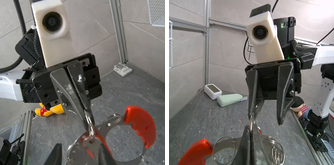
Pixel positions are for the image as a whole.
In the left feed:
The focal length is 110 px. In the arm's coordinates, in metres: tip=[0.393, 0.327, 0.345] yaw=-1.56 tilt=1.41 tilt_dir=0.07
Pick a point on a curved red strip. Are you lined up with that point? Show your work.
Curved red strip: at (140, 124)
Where the gripper would land, going straight down: (88, 162)
Offset right in the image ~ 0.064 m
Offset up in the image ~ 0.035 m
Image right, in the arm's axes = (cos(yaw), sin(yaw)) = (cos(-1.56), sin(-1.56)) = (0.011, -1.000)
Image up, in the arm's axes = (-sin(yaw), cos(yaw)) = (1.000, 0.011)
Move = offset right * image right + offset up * image up = 0.064 * (0.011, -1.000) + 0.035 * (1.000, 0.011) = (0.036, -0.064) m
Goal = tip + move = (0.393, 0.327) + (0.036, -0.064) = (0.429, 0.263) m
Length of the move = sqrt(0.036**2 + (-0.064)**2) = 0.073 m
Lined up (within 0.02 m)? 0.073 >= 0.02, so no
